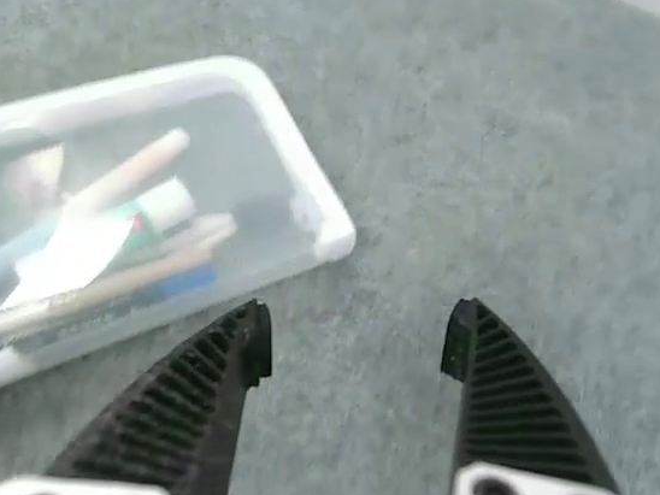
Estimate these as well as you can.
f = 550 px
**Say which is nearer to the lens: the surface at column 543, row 127 or the surface at column 311, row 330. Tell me briefly.**
The surface at column 311, row 330 is the nearer one.

**What depth would a depth sensor at the camera report for the surface at column 564, row 371? Tell me briefly.**
Looks like 308 millimetres.

**The surface at column 428, row 363 — depth? Tell me briefly.**
287 millimetres or so.

**Let me check the distance from the surface at column 428, row 363 to the surface at column 399, row 166. Tell me briefly.**
Somewhere around 114 millimetres.

**Check: the surface at column 325, row 13 nearer than 200 millimetres to camera? (yes/no)**
no

**Give me the range from the camera to the surface at column 512, row 314. Tell me briefly.**
Looks like 311 millimetres.

